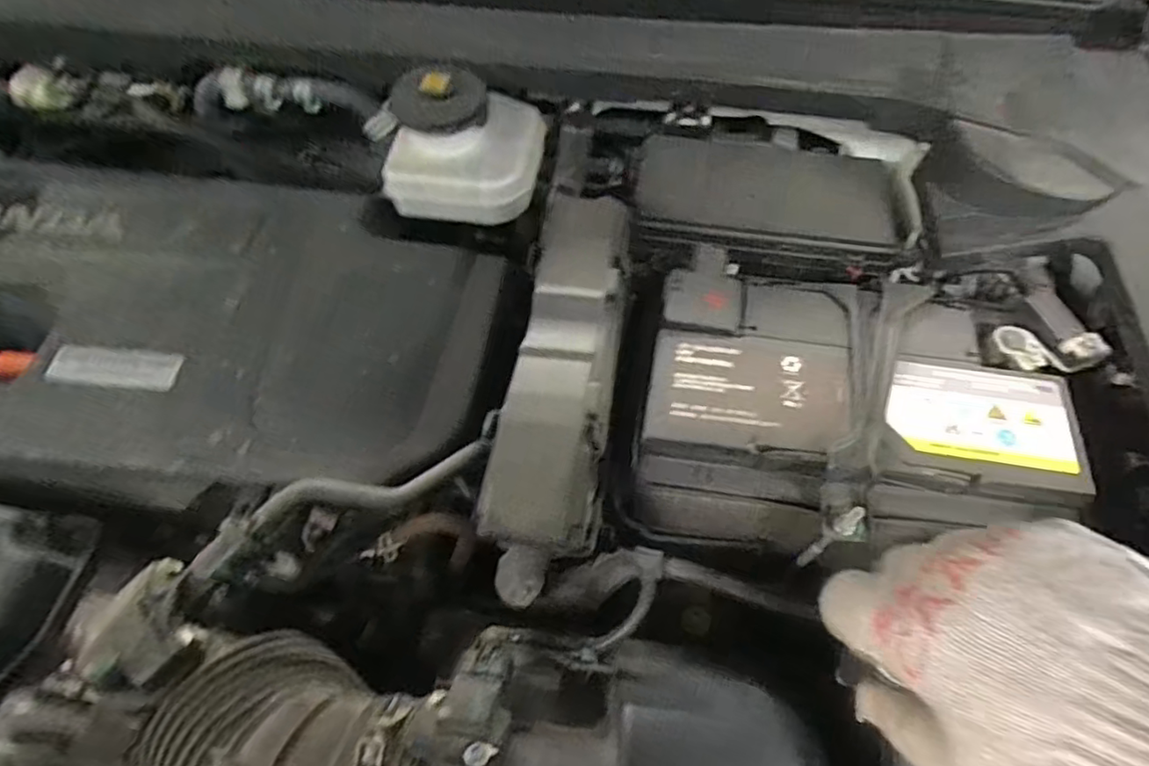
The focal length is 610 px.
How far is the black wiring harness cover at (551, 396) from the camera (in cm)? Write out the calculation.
Opposite edges: (615, 198), (533, 547)
True size ≈ 23.3 cm
Size in pixels = √((615 − 533)² + (547 − 198)²) = 359 px
Distance from the camera = focal length × true size ÷ size in pixels = 610 × 23.3 ÷ 359 = 39.6 cm
